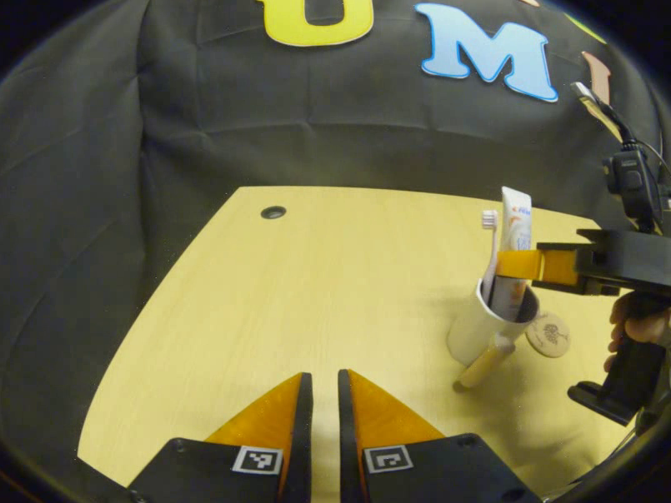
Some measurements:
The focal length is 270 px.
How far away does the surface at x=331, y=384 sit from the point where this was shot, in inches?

~10.7 inches.

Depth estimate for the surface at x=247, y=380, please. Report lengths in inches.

~10.6 inches.

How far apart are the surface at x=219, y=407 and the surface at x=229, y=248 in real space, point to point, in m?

~0.333 metres.

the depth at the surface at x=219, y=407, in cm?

~23.5 centimetres.

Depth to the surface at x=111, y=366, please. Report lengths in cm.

~24.8 centimetres.

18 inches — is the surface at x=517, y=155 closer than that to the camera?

No.

